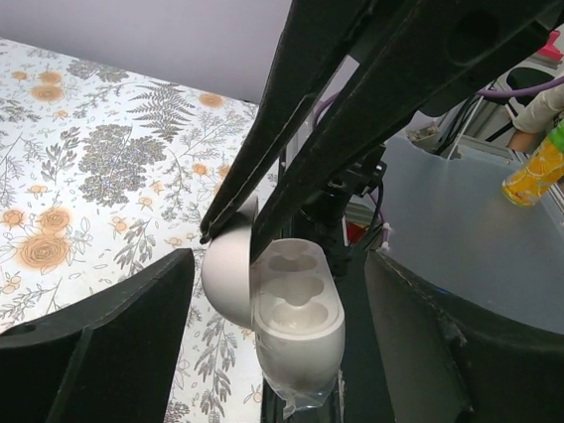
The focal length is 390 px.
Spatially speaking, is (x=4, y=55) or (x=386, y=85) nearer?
(x=386, y=85)

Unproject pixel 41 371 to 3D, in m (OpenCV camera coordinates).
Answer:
(-0.036, 0.024, 0.057)

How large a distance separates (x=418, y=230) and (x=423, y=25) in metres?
0.537

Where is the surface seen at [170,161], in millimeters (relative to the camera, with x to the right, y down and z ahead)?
(-151, -68, 527)

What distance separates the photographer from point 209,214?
10.5cm

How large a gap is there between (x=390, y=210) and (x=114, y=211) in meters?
0.384

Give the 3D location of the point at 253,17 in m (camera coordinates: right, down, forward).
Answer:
(-0.045, -0.312, 0.622)

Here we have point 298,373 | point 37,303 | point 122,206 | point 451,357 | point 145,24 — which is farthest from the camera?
point 145,24

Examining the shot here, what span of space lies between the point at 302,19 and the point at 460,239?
0.579m

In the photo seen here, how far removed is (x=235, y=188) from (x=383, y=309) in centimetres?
6.3

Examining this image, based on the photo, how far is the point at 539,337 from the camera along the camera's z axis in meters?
0.068

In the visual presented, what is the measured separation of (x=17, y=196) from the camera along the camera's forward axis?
16.67 inches

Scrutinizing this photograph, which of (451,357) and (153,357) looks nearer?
(451,357)

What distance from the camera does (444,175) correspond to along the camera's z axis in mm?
697

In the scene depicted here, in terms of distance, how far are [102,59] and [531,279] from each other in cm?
78.1

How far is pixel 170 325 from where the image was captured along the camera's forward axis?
0.121m

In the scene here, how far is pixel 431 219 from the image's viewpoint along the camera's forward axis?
0.600 m

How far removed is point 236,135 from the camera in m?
0.607

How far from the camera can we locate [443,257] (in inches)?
21.63

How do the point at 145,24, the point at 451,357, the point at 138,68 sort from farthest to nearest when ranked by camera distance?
the point at 138,68
the point at 145,24
the point at 451,357

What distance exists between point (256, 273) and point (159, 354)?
36 mm

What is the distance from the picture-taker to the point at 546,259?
0.613 m
